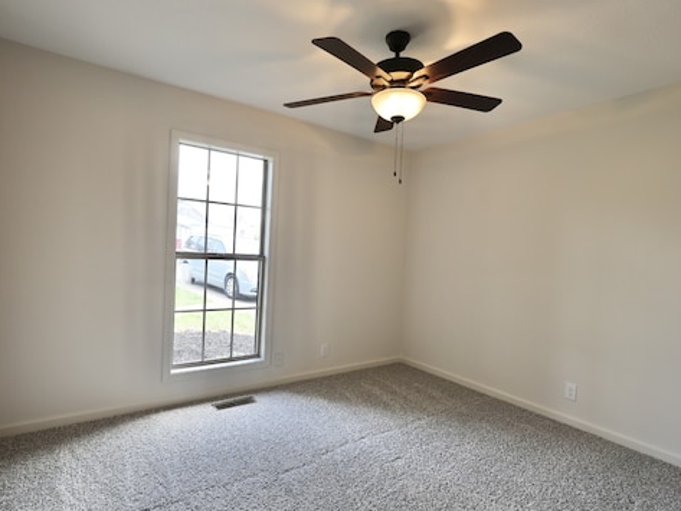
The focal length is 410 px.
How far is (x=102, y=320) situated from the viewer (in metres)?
2.76

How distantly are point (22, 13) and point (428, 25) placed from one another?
207cm

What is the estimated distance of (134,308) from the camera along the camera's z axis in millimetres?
2876

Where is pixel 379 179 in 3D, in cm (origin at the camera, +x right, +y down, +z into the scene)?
(40, -78, 423)

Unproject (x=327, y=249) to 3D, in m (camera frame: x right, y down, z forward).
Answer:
(-0.12, -0.05, 3.89)

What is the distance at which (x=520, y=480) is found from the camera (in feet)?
7.43

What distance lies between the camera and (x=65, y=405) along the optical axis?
2633 millimetres

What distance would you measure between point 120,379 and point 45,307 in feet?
2.26

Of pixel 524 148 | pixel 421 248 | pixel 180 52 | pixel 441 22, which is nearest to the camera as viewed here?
pixel 441 22

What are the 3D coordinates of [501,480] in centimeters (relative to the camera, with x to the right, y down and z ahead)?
(90, 125, 226)

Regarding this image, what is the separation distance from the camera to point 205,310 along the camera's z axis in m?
3.28

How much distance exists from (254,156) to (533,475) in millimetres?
2982

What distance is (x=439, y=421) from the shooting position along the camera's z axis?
2999 millimetres

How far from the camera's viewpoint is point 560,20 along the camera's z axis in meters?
1.97

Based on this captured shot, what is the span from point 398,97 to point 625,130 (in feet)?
6.02

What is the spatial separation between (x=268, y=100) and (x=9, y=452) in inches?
110

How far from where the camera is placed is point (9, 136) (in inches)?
95.1

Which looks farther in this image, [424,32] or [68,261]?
[68,261]

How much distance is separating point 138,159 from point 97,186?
0.33 m

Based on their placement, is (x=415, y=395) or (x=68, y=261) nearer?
(x=68, y=261)

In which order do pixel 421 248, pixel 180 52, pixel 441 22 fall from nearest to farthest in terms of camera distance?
pixel 441 22
pixel 180 52
pixel 421 248

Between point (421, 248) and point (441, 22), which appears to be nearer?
point (441, 22)

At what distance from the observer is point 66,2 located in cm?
200
